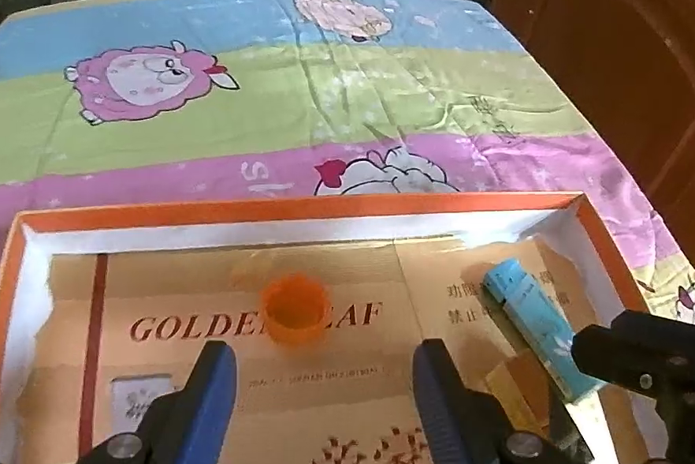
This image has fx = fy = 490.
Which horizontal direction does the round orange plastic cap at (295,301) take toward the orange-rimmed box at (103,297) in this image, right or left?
left
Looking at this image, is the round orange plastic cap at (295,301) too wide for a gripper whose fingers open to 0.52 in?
yes
